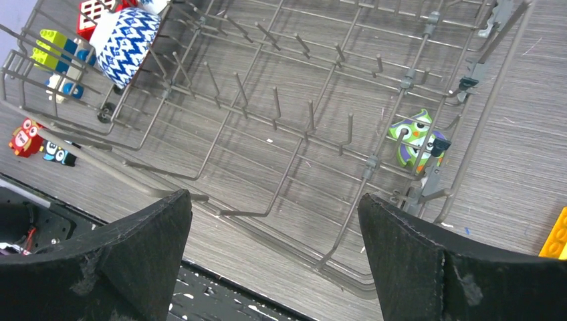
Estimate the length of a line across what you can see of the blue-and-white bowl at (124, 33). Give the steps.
Physical span ≈ 7.7 cm
Edge pixels: (94, 30), (146, 55)
Apparent span = sqrt((146 - 94)^2 + (55 - 30)^2) = 58 px
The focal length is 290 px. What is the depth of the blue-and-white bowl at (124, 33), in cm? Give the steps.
Distance from the camera = focal length * physical span / apparent span = 290 * 7.7 / 58 = 38.5 cm
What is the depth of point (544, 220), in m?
0.302
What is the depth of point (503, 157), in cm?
32.4
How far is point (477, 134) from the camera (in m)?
0.191
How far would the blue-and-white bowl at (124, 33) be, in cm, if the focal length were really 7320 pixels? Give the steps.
Distance from the camera = focal length * physical span / apparent span = 7320 * 7.7 / 58 = 971.8 cm
